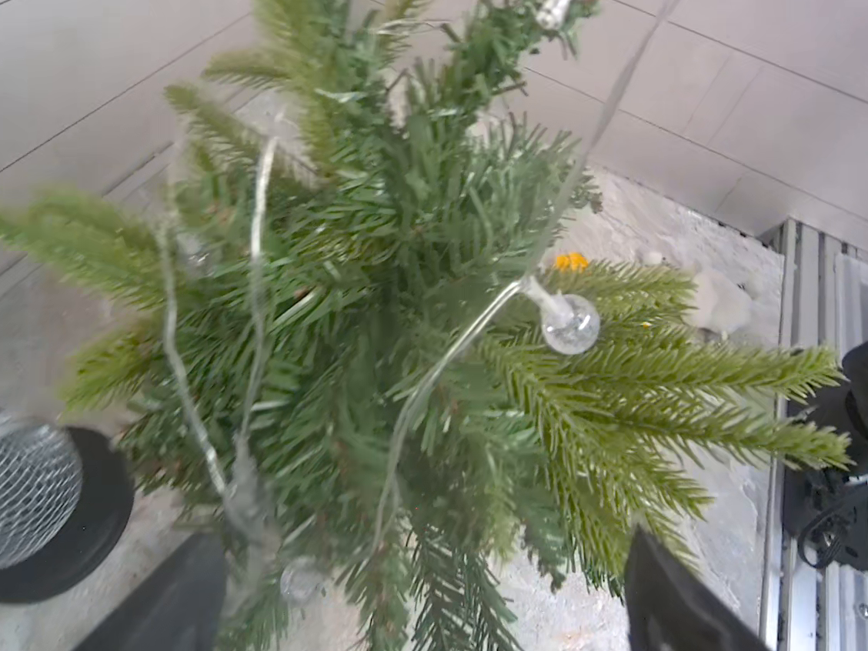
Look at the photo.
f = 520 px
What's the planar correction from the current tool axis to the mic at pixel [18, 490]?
14.8 centimetres to the left, 6.8 centimetres down

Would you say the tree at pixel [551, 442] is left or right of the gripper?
Right

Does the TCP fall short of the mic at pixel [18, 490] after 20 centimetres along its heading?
No

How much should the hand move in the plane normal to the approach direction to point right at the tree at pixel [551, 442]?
4.5 centimetres to the right, 5.3 centimetres down

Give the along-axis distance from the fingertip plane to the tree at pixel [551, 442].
About 7.5 centimetres

